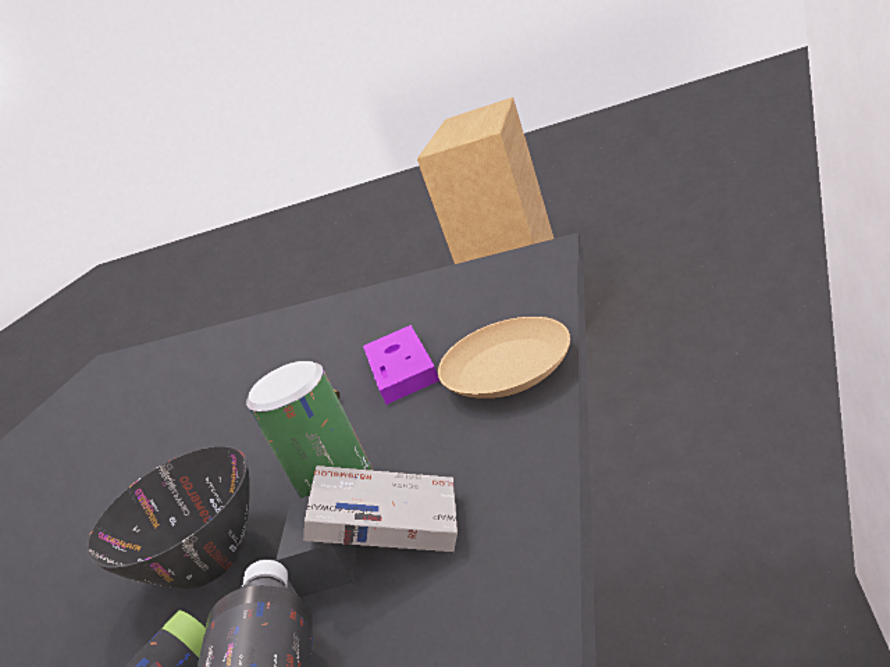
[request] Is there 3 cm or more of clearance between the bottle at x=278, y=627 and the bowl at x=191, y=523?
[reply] yes
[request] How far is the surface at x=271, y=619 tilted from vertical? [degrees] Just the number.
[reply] 48
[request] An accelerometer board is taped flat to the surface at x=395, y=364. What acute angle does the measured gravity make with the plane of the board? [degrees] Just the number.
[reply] 89
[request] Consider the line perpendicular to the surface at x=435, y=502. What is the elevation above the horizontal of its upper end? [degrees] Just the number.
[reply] 63
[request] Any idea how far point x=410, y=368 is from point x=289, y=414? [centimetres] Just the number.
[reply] 21
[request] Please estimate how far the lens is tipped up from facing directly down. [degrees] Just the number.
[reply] 64
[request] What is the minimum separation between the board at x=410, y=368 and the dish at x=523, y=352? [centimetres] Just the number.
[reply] 1
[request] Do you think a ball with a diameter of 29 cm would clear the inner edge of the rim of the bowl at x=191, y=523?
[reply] no
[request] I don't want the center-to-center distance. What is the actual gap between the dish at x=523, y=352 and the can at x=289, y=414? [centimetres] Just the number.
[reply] 10
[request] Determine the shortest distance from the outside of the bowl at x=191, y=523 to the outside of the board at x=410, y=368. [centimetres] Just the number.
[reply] 16
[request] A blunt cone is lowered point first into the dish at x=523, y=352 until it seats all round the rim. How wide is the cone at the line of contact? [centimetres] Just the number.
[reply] 13
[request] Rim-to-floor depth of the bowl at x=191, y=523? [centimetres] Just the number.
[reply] 6
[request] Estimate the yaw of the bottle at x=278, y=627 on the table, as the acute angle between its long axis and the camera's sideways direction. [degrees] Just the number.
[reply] 81
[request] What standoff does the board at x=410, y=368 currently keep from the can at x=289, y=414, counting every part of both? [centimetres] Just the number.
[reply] 10
